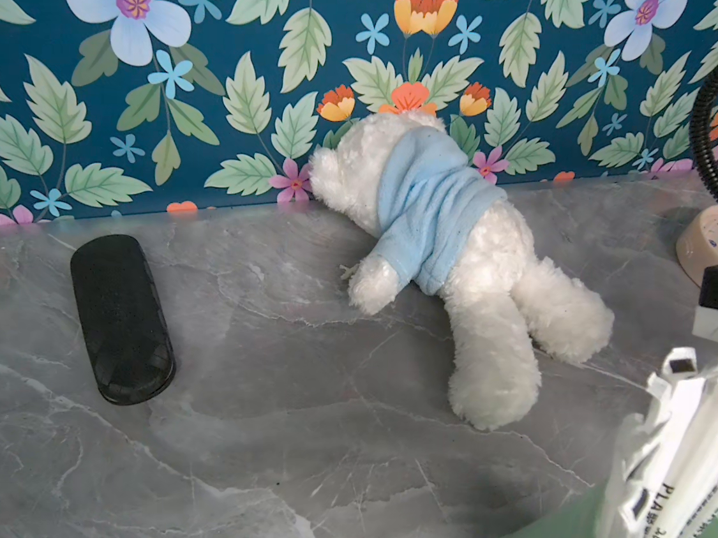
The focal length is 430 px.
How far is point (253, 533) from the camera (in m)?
0.307
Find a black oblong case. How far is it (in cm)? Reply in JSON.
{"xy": [125, 331], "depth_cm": 34.5}
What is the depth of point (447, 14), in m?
0.395
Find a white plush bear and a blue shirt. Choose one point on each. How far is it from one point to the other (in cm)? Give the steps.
White plush bear: at (457, 235), depth ≈ 35.5 cm
Blue shirt: at (435, 195), depth ≈ 36.6 cm
Difference across the image ≈ 3.8 cm
Depth difference = 36.6 − 35.5 = 1.1 cm
Distance = √(difference across the image² + depth difference²) = √(3.8² + 1.1²) = 4.0 cm
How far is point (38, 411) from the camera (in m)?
0.337
